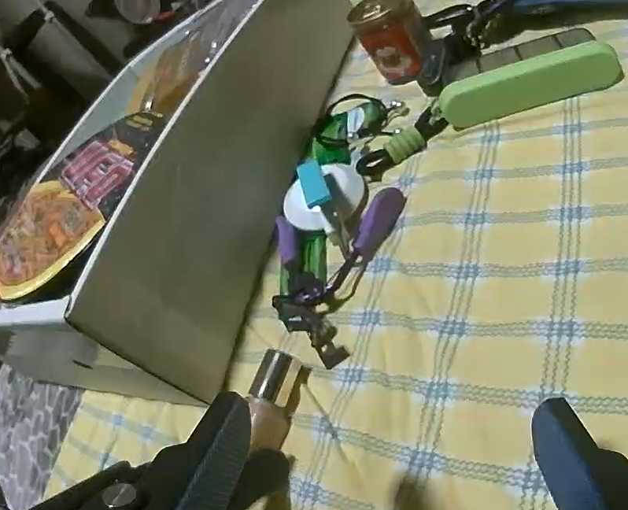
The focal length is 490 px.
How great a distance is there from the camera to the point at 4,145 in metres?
1.089

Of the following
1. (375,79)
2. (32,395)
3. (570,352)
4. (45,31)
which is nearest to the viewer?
(570,352)

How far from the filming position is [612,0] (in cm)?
23.1

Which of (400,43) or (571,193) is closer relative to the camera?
(571,193)

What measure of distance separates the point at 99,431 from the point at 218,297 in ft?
0.507

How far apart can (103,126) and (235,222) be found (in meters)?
0.360

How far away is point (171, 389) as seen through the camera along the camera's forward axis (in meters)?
0.244

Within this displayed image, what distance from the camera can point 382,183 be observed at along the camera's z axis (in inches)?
11.08

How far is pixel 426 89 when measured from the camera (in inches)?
11.77

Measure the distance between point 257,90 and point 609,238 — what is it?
23.2 cm

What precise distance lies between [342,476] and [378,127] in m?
0.221

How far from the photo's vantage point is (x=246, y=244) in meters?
0.290

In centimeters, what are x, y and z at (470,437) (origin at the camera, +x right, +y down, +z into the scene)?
(5.7, 6.8, 16.4)

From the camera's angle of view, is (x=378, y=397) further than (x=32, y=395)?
No

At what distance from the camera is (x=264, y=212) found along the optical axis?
1.005ft

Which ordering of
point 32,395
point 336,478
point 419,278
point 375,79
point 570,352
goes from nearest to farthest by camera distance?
point 570,352 < point 336,478 < point 419,278 < point 375,79 < point 32,395

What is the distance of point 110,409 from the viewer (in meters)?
0.319

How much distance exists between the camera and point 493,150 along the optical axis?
24.5 centimetres

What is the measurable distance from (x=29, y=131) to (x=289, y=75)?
3.656ft

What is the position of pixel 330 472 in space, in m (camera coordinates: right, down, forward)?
(0.005, 0.091, 0.190)

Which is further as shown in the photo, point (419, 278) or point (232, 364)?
point (232, 364)

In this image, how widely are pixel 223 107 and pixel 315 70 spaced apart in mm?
114

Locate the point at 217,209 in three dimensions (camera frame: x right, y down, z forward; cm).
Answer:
(-5.6, -2.6, 27.4)
